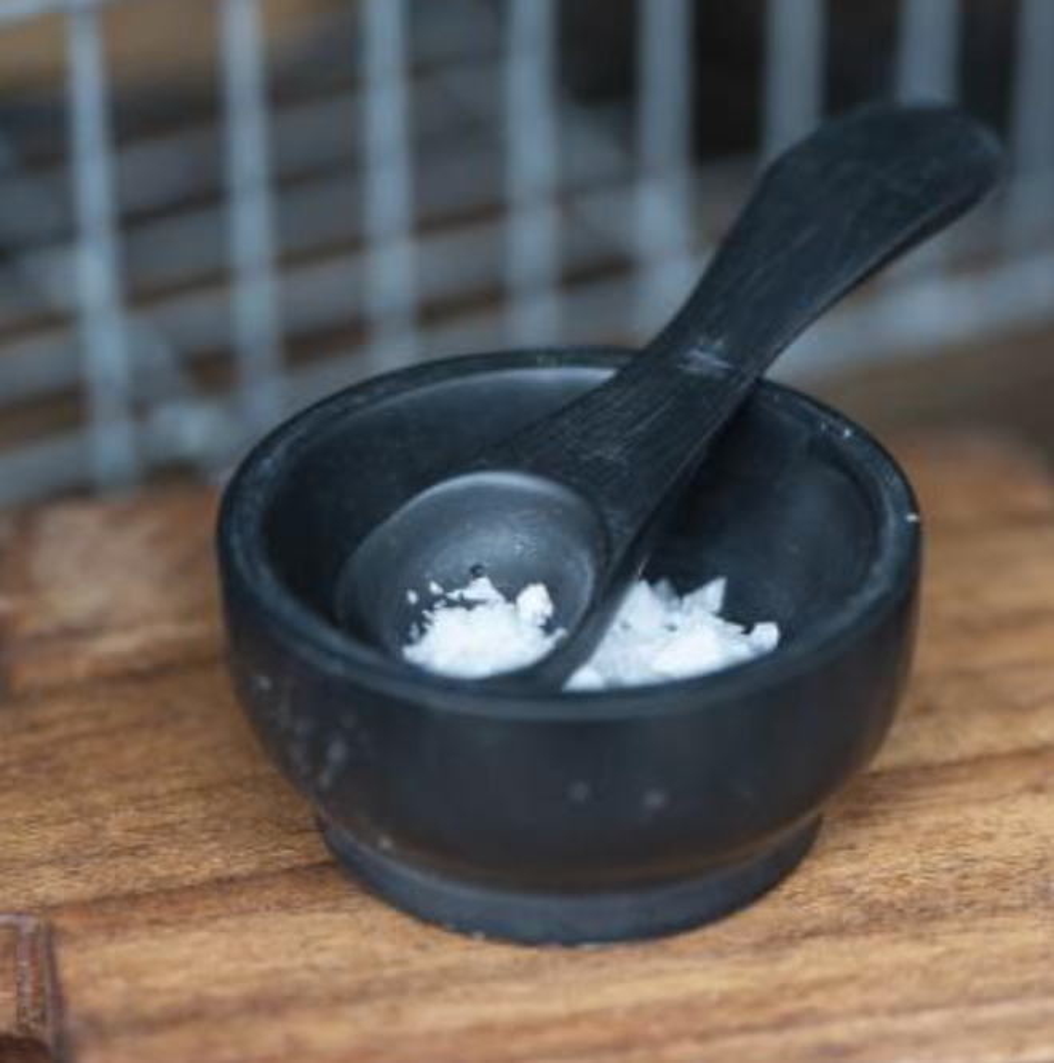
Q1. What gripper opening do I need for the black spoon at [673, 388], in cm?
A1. I'd estimate 2.4cm.

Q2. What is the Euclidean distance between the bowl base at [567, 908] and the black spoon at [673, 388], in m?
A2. About 0.061m, straight-line.

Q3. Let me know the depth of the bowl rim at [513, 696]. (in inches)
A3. The depth is 15.0in.

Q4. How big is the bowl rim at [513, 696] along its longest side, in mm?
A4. 73mm, roughly.

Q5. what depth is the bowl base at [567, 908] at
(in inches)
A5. Roughly 16.0in from the viewpoint.

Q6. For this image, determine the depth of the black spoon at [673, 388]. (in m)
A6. Estimated at 0.426m.

